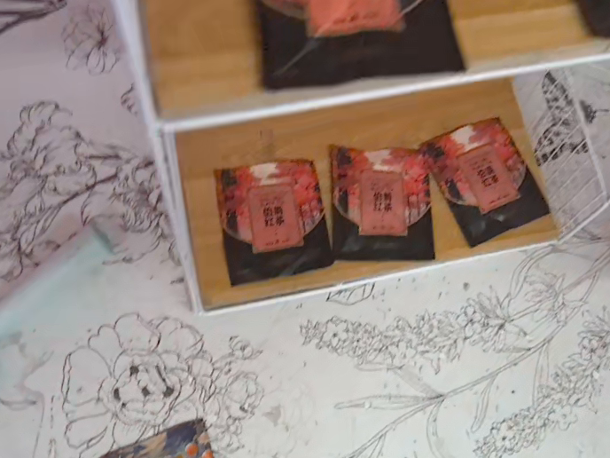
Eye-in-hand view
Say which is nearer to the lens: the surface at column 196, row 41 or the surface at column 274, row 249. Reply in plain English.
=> Between the surface at column 196, row 41 and the surface at column 274, row 249, the one that comes first in depth is the surface at column 196, row 41.
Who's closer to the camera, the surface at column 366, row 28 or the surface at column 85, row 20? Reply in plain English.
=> The surface at column 366, row 28 and the surface at column 85, row 20 differ in depth, and the closer of them is the surface at column 366, row 28.
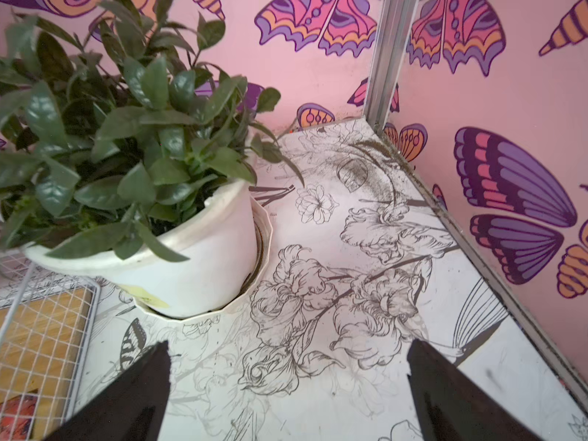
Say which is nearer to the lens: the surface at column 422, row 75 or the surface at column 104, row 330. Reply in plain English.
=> Between the surface at column 422, row 75 and the surface at column 104, row 330, the one that comes first in depth is the surface at column 104, row 330.
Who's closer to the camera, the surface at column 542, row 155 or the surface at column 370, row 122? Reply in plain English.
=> The surface at column 542, row 155 and the surface at column 370, row 122 differ in depth, and the closer of them is the surface at column 542, row 155.
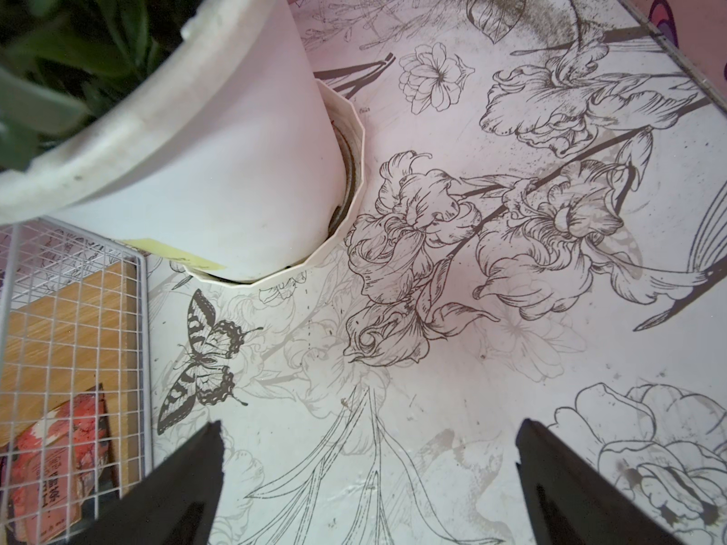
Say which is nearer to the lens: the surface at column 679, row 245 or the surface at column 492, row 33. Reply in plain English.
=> Between the surface at column 679, row 245 and the surface at column 492, row 33, the one that comes first in depth is the surface at column 679, row 245.
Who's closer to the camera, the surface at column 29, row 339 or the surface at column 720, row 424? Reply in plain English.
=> The surface at column 29, row 339 and the surface at column 720, row 424 differ in depth, and the closer of them is the surface at column 720, row 424.
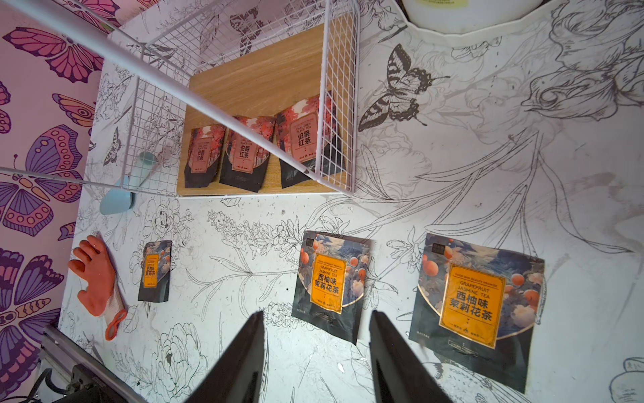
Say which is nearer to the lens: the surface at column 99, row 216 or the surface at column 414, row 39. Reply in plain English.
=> Between the surface at column 99, row 216 and the surface at column 414, row 39, the one that comes first in depth is the surface at column 414, row 39.
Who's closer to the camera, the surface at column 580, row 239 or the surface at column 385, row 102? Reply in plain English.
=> The surface at column 580, row 239 and the surface at column 385, row 102 differ in depth, and the closer of them is the surface at column 580, row 239.
